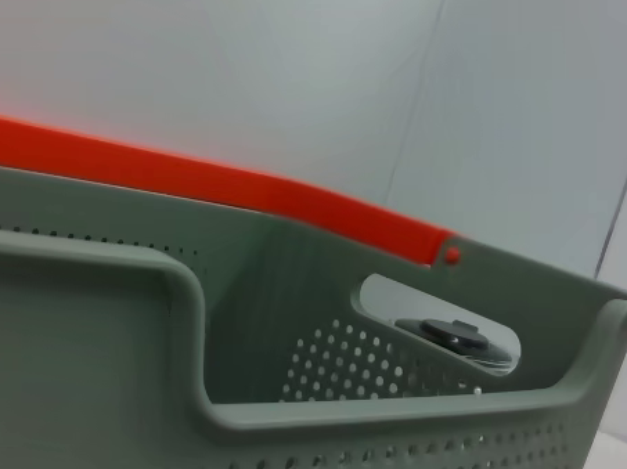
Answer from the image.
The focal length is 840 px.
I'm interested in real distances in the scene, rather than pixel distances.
measured distance the spot at (237, 188) to the spot at (609, 464): 48 cm
viewer distance to the spot at (295, 147): 54 cm
estimated 3D distance, the spot at (295, 147) to the spot at (435, 233): 12 cm
which farther the spot at (173, 42) vs the spot at (609, 464): the spot at (609, 464)
Euclidean the spot at (60, 78)–the spot at (173, 42): 7 cm
camera-to-spot at (237, 188) distance: 50 cm
